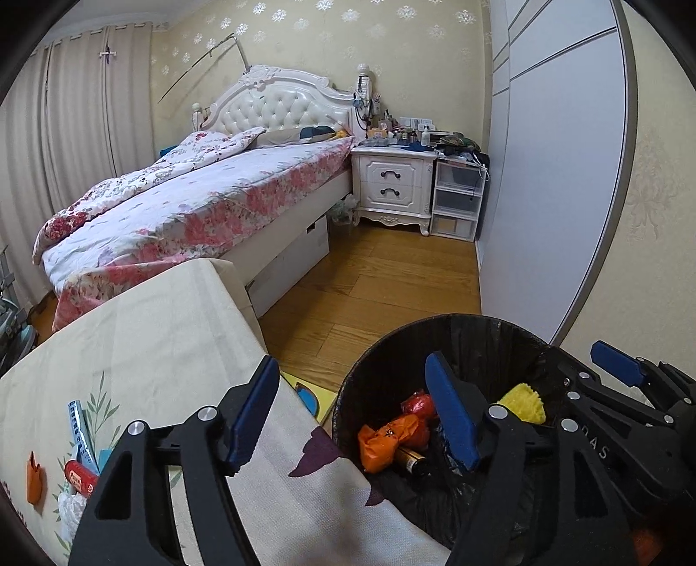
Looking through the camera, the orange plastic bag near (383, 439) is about 24.4 cm away.
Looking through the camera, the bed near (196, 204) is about 63.9 cm away.
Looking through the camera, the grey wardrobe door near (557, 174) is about 42.3 cm away.
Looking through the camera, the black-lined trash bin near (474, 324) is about 30.6 cm away.
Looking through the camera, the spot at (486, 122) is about 141.6 cm away.
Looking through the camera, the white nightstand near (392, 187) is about 158.1 cm away.
